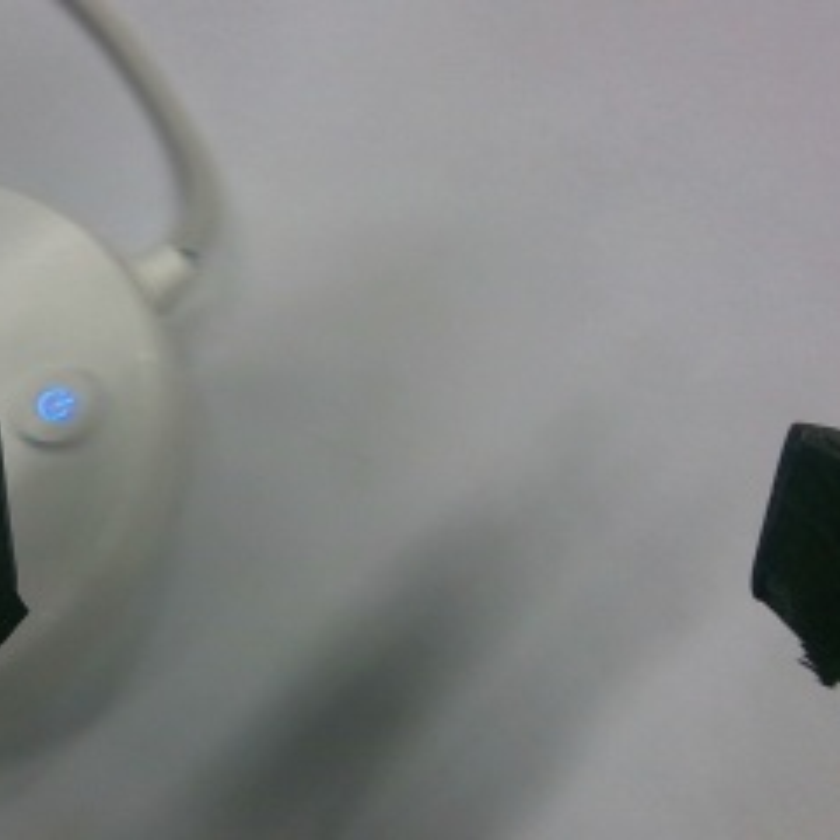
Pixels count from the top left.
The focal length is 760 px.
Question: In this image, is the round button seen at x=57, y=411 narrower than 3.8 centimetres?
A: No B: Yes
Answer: B

